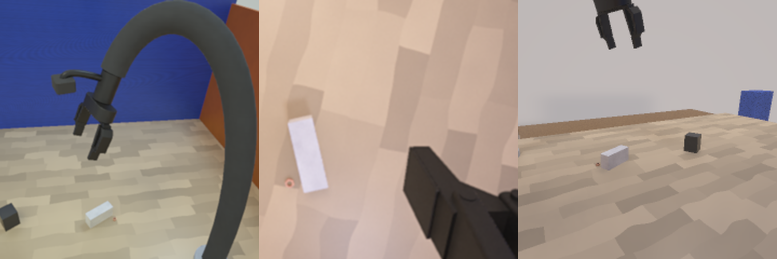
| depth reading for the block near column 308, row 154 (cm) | 39 |
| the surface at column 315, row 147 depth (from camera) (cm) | 39 |
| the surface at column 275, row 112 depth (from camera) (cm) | 41 |
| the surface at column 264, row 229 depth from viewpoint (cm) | 42 |
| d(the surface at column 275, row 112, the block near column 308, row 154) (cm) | 7 |
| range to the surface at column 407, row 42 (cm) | 43 |
